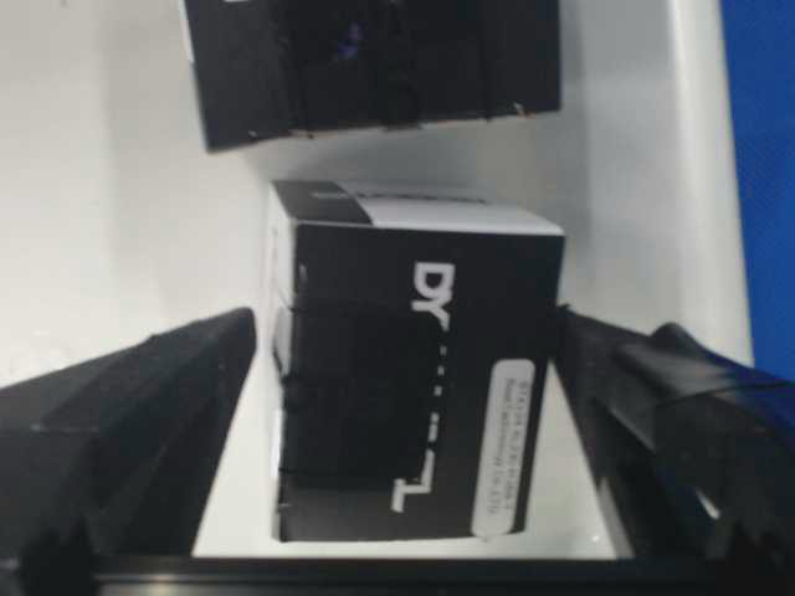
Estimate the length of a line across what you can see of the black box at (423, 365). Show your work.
Real size ~ 4.8 cm
Edges: (274, 360), (546, 370)
Apparent size = sqrt((546 - 274)**2 + (370 - 360)**2) = 272 px
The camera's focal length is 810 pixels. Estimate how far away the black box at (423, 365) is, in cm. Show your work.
Depth = focal length * real size / apparent size = 810 * 4.8 / 272 = 14.3 cm
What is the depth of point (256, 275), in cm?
17.7
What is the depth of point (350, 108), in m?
0.13
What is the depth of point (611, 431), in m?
0.13
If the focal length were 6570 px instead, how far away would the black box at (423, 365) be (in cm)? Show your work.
Depth = focal length * real size / apparent size = 6570 * 4.8 / 272 = 115.9 cm
